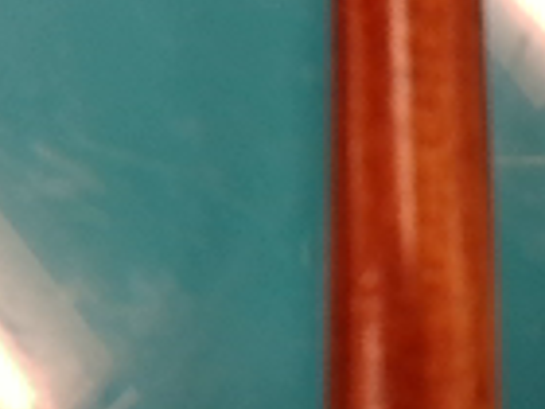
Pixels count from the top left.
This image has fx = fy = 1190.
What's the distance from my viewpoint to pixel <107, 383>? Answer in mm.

Depth: 81 mm.

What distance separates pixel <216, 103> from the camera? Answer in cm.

Pixel <216, 103> sits about 8.2 cm away.

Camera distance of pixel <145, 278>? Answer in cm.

Depth: 8.1 cm.

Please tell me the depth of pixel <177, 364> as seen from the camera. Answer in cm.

Maybe 8.0 cm.

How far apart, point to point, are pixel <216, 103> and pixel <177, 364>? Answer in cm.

Roughly 1.8 cm in a straight line.

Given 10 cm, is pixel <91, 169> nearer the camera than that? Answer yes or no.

yes

